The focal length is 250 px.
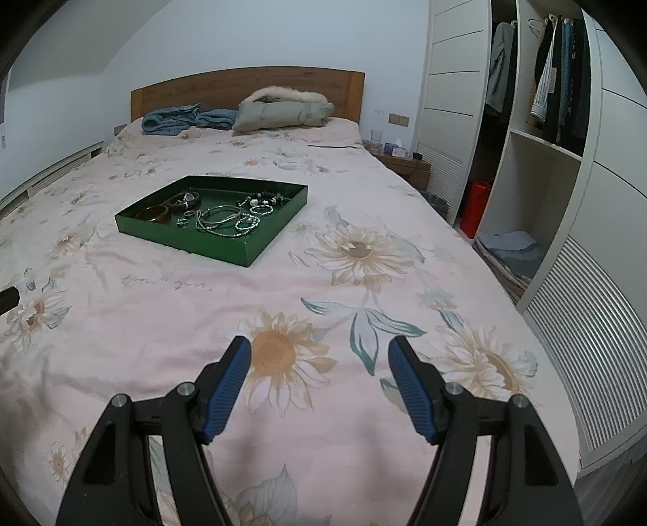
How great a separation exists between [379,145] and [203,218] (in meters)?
1.611

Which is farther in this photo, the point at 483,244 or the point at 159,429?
the point at 483,244

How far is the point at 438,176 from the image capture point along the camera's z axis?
1.447 metres

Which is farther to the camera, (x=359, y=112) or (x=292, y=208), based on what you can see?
(x=359, y=112)

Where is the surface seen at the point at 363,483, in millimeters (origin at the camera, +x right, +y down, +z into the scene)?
(28, 140, 118)

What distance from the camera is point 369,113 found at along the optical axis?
1580mm

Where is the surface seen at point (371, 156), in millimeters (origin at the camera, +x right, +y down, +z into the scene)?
(208, -475, 930)

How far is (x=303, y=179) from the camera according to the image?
1.905ft

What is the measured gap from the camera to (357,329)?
221 mm

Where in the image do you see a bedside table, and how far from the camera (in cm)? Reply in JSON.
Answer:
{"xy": [404, 161], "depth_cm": 145.8}

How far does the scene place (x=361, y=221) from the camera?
394 millimetres

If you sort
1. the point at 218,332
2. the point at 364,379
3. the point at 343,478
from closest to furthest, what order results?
the point at 343,478
the point at 364,379
the point at 218,332

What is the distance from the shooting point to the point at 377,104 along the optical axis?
1.539m

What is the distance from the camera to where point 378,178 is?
647mm

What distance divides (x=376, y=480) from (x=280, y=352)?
0.420 feet

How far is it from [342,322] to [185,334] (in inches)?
5.90

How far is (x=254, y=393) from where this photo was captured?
16.7 centimetres

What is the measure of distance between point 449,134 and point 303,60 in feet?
3.723
